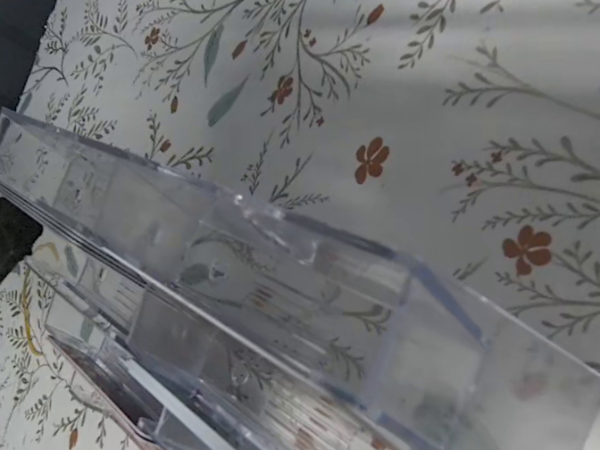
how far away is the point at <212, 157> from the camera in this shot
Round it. The camera is 0.31 metres from the point at <212, 157>.
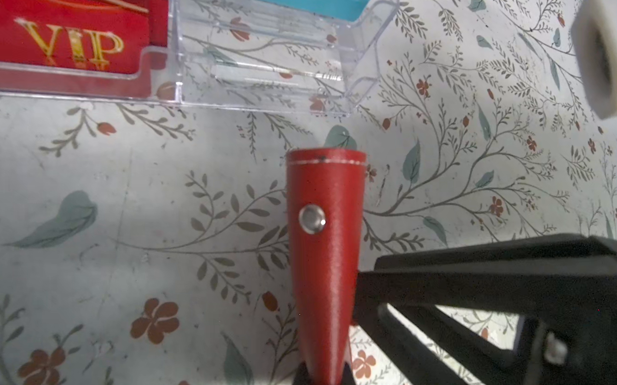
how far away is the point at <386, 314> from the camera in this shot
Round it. The camera is 0.11 metres from the point at <386, 314>.
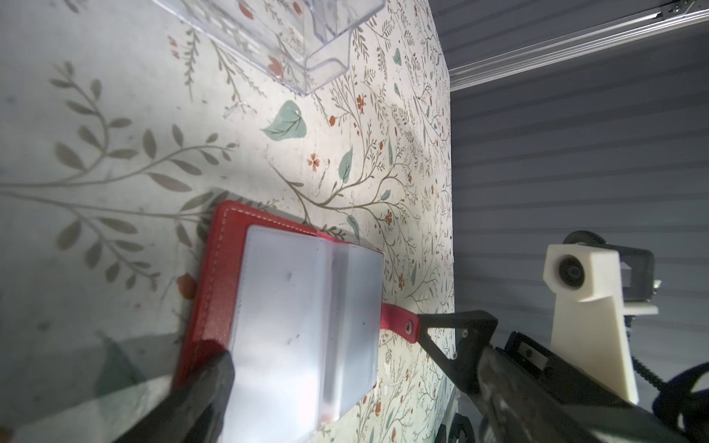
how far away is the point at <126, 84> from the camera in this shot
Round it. The camera is 0.08 metres from the point at <126, 84>.
